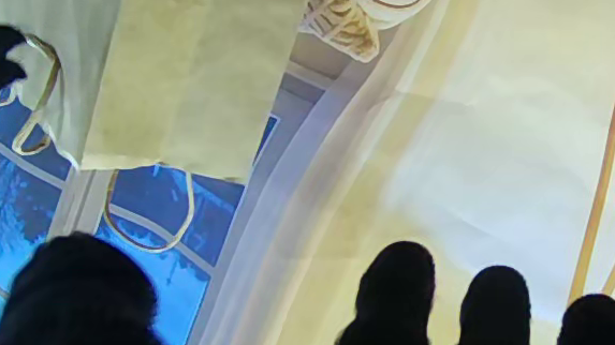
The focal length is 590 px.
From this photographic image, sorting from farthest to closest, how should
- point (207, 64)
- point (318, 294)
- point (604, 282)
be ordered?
1. point (318, 294)
2. point (604, 282)
3. point (207, 64)

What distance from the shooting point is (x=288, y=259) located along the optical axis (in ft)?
2.382

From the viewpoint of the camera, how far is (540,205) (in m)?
0.619

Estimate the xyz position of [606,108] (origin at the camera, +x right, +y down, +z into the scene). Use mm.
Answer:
(322, -73, 591)

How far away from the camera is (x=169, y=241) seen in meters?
0.815

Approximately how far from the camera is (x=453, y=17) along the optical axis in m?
0.707

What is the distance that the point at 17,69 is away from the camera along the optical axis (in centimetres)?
38.8

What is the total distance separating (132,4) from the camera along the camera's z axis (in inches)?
12.93

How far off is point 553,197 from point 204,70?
1.366 ft

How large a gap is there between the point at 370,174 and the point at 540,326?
0.267 m

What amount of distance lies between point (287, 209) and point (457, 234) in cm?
21.1

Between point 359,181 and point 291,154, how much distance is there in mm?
93

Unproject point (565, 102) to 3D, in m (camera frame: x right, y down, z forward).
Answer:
(0.286, -0.081, 0.620)

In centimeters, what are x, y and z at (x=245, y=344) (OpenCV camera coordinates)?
(-7.3, 21.2, 74.1)

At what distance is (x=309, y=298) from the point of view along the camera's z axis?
0.708 metres

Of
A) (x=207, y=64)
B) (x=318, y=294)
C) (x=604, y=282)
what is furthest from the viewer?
(x=318, y=294)

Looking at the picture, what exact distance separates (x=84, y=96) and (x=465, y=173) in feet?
1.436

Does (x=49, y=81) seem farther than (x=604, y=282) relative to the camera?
No

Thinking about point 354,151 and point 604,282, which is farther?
point 354,151

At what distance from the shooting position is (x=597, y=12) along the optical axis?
60.9cm

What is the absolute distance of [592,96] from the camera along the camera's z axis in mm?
603

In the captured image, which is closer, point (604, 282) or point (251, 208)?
point (604, 282)

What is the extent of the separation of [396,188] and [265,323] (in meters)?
0.230
